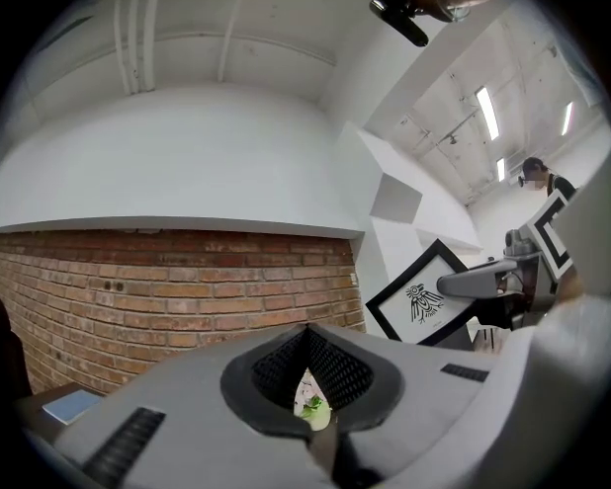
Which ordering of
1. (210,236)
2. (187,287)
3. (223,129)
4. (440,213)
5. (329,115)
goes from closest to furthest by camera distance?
1. (187,287)
2. (210,236)
3. (223,129)
4. (329,115)
5. (440,213)

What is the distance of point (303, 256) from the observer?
687mm

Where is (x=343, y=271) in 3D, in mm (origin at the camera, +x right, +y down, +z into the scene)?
(195, 137, 741)

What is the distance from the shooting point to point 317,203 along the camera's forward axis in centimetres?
66.7

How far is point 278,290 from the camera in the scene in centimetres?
58.1

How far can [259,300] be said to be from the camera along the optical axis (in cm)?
53.8

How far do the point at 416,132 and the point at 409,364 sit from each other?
294.6 cm

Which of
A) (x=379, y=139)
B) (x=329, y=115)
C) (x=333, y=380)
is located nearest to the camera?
(x=333, y=380)

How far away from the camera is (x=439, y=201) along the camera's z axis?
5.311 feet

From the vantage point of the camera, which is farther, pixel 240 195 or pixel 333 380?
pixel 240 195

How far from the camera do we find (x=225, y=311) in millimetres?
476

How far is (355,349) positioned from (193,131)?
101.6cm

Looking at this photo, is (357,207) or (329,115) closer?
(357,207)

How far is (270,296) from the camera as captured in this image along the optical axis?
0.56 metres

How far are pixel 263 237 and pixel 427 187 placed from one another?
218.3cm

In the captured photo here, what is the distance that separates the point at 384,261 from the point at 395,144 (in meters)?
2.35

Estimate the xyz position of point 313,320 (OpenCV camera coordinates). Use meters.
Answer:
(0.035, 0.321, 0.584)

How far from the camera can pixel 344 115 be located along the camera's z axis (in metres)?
1.01

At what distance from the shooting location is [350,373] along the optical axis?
5.9 centimetres

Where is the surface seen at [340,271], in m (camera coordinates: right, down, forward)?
(0.177, 0.135, 0.734)

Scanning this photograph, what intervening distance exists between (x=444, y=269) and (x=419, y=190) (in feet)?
2.79

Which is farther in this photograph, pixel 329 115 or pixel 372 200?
pixel 329 115

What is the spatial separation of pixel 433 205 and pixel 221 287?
81.51 inches
